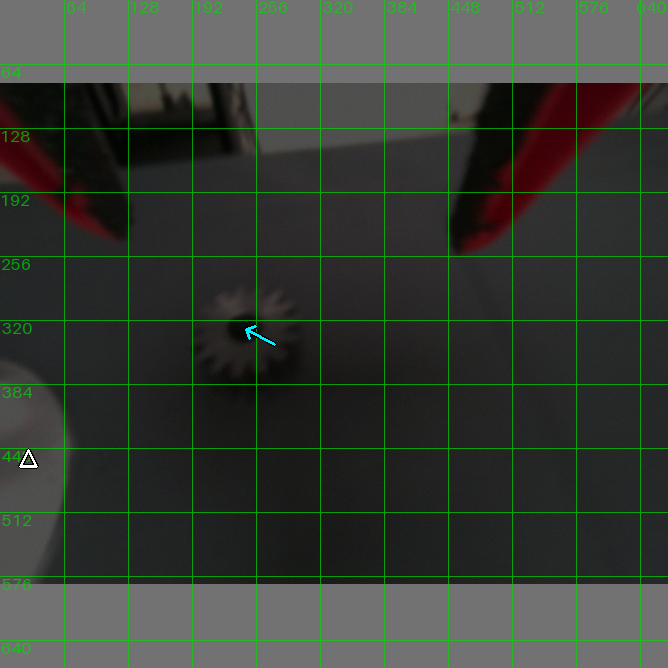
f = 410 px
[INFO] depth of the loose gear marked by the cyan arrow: 6.1 inches
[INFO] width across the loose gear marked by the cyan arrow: 1.5 inches
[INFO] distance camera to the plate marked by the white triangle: 5.7 inches
